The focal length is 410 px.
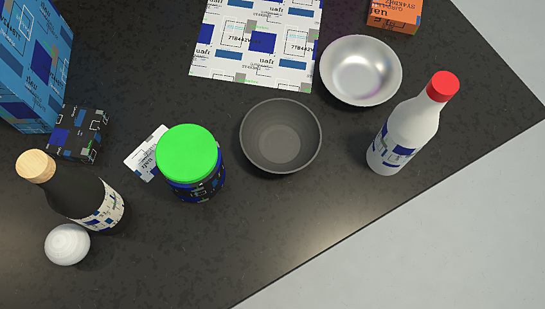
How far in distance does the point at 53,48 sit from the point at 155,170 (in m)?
0.25

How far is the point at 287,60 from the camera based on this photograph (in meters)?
0.72

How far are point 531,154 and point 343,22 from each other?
1.14 metres

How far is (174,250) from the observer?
59.9cm

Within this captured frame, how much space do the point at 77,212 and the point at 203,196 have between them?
0.574 ft

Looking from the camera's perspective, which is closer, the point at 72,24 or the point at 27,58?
the point at 27,58

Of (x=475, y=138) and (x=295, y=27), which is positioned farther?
(x=295, y=27)

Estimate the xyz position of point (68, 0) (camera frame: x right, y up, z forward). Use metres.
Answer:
(-0.372, 0.281, 0.752)

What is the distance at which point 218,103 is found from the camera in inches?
27.02

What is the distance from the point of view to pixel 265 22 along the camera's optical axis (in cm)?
74.7

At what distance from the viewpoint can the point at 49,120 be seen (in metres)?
0.63

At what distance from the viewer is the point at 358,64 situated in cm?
71.7

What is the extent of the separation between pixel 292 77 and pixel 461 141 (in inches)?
11.74

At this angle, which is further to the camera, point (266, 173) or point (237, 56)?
point (237, 56)

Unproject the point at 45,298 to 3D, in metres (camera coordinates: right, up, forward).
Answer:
(-0.313, -0.199, 0.571)

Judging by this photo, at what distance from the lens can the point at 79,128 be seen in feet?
2.07

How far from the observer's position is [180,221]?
614 millimetres
